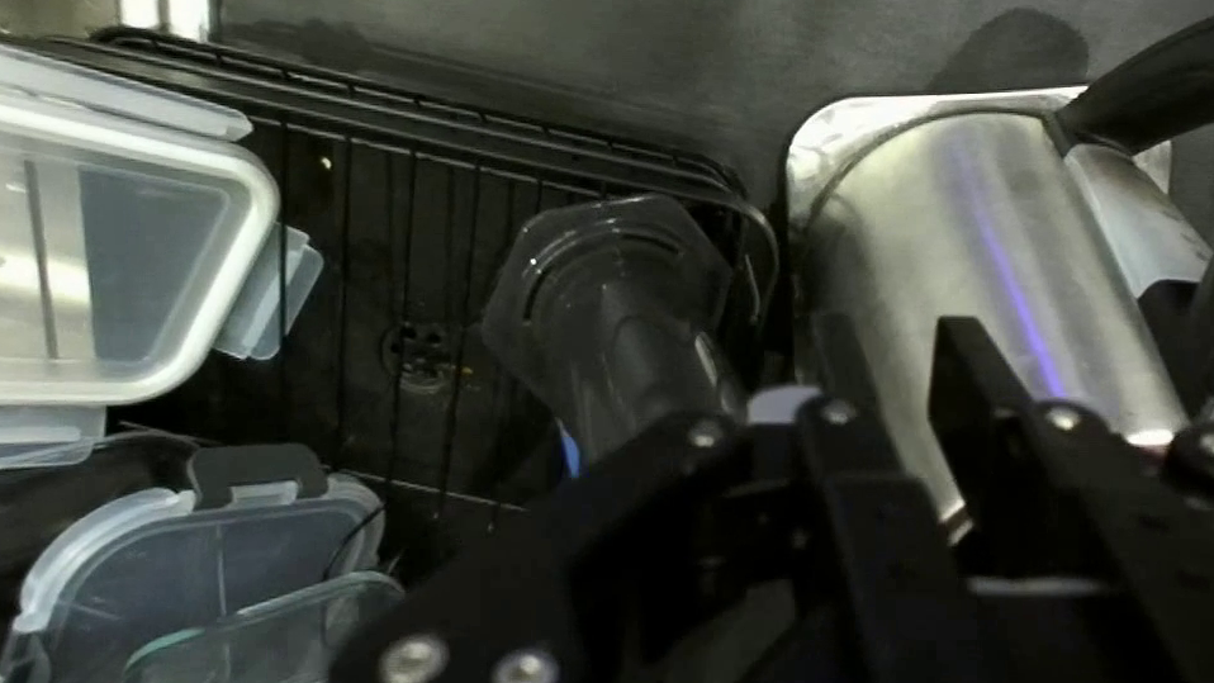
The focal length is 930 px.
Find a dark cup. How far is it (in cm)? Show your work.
Position in the image: (620, 297)
Edge pixels: (501, 363), (728, 277)
Size in pixels = √((728 − 501)² + (363 − 277)²) = 243 px
Physical size ≈ 9.8 cm
Distance = focal length × physical size ÷ size in pixels = 930 × 9.8 ÷ 243 = 37.5 cm
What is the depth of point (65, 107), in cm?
32.7
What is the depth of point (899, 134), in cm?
39.4
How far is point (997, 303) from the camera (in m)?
0.272
